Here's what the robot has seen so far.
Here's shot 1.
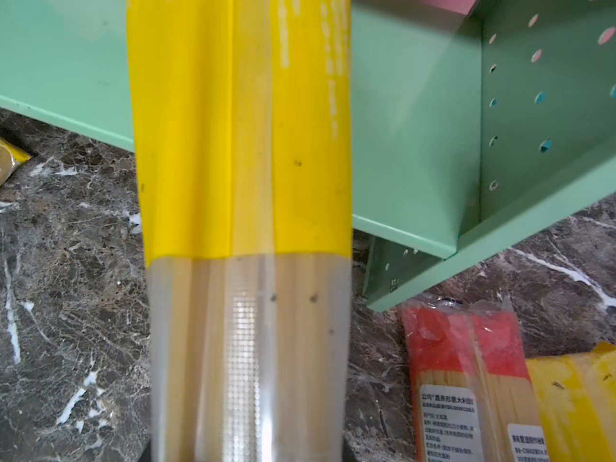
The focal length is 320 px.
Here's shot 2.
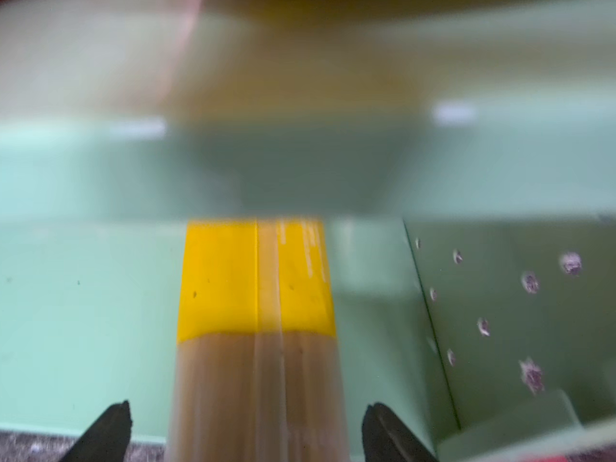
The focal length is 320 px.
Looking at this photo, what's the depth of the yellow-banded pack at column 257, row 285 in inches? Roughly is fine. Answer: Its depth is about 6 inches.
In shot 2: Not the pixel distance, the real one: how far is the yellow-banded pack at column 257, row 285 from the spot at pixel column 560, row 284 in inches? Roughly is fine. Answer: 4 inches
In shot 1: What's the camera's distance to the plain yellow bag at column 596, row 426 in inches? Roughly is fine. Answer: Estimated at 11 inches.
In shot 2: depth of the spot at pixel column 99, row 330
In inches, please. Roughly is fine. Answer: Maybe 6 inches.
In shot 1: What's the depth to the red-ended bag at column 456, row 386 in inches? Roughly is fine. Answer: 10 inches, roughly.
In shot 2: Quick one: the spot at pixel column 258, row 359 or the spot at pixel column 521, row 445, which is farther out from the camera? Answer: The spot at pixel column 258, row 359 is deeper.
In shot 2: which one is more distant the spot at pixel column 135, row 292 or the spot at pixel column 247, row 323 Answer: Probably the spot at pixel column 135, row 292.
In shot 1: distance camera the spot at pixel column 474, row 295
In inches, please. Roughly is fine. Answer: Depth: 13 inches.
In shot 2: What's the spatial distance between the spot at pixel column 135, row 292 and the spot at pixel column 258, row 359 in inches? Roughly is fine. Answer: My estimate is 4 inches.
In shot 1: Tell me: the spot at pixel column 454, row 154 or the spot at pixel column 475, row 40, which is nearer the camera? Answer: The spot at pixel column 454, row 154, by the look of it.
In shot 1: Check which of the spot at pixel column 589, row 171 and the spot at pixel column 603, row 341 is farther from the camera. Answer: The more distant is the spot at pixel column 603, row 341.
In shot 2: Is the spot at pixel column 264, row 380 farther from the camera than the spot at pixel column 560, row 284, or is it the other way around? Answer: The more distant is the spot at pixel column 264, row 380.
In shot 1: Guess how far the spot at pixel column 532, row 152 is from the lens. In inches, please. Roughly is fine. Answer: Approximately 7 inches.
